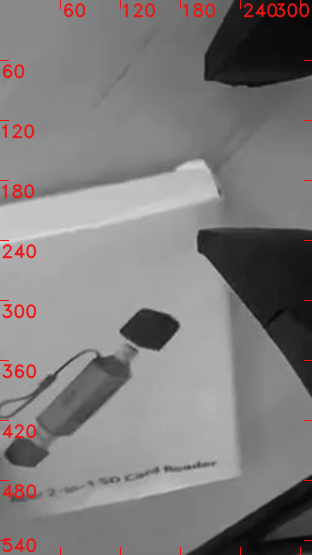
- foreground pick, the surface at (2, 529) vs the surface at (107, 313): surface at (107, 313)
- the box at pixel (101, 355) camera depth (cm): 14.0
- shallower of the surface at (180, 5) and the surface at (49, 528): surface at (180, 5)
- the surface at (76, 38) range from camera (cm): 9.9
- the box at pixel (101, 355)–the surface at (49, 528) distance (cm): 12.4
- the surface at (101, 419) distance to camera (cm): 15.8
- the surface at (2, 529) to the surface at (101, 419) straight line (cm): 10.1
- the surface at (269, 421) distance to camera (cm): 20.1
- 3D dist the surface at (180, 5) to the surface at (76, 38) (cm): 2.2
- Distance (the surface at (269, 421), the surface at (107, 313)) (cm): 9.8
